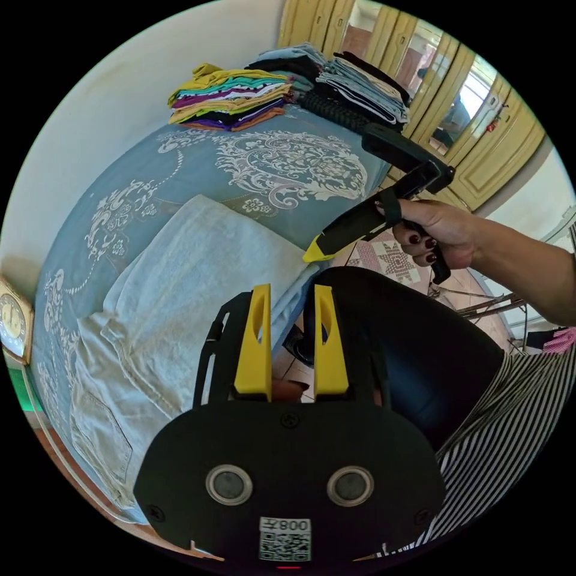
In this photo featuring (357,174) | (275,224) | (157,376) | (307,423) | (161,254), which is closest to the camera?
(307,423)

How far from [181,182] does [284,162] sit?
32.4cm

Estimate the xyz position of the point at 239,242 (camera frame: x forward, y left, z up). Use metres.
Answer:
(0.290, 0.093, 0.094)

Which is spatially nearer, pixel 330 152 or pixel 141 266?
pixel 141 266

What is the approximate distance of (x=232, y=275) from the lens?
27.6cm

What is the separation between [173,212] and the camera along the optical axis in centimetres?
35.1

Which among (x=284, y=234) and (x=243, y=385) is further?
(x=284, y=234)

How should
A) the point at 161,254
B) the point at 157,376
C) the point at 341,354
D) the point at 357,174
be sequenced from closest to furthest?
the point at 341,354, the point at 157,376, the point at 161,254, the point at 357,174

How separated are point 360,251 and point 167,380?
4.085ft

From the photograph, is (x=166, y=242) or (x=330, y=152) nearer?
(x=166, y=242)

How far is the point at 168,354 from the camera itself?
0.763 ft

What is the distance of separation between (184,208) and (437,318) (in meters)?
0.525

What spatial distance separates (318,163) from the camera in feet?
1.447

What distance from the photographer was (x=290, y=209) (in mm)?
371

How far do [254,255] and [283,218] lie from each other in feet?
0.445

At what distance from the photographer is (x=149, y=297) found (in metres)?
0.253

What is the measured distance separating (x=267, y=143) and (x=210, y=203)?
0.396 m

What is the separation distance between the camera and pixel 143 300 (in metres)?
0.250

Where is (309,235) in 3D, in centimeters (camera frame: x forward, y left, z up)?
(35.4, -4.2, 12.8)

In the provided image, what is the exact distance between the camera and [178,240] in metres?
0.276

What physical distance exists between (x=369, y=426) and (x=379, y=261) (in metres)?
1.302

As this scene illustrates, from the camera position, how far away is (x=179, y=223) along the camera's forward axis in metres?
0.280

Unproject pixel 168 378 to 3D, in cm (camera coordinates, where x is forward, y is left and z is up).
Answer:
(22.2, 20.8, -14.3)
